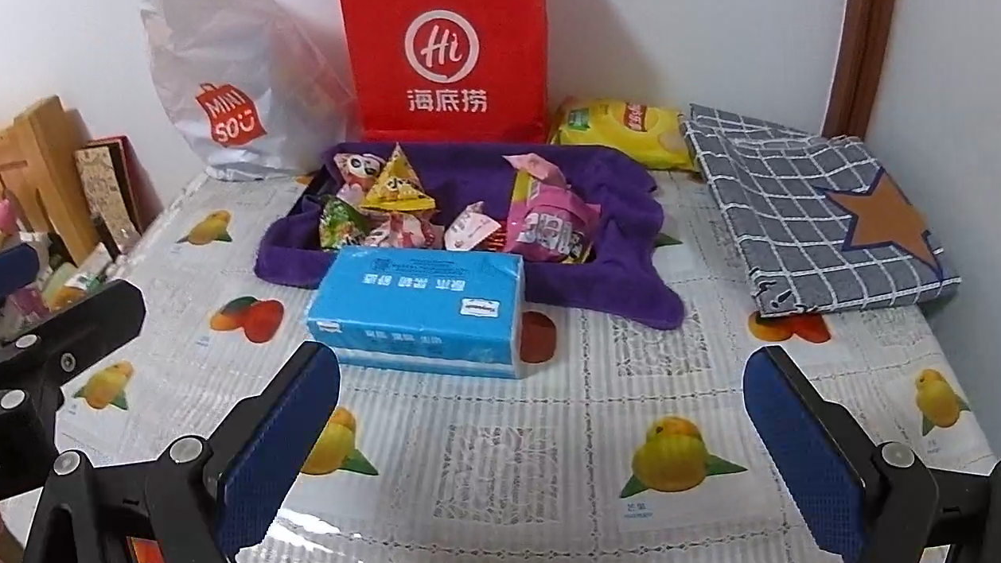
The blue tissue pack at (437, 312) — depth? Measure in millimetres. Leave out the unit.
328
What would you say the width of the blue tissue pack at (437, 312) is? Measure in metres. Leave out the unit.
0.092
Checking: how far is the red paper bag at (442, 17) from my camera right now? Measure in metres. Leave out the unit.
0.486
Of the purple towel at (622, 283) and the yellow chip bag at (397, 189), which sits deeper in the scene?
yellow chip bag
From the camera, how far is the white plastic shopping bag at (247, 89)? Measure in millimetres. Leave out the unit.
485
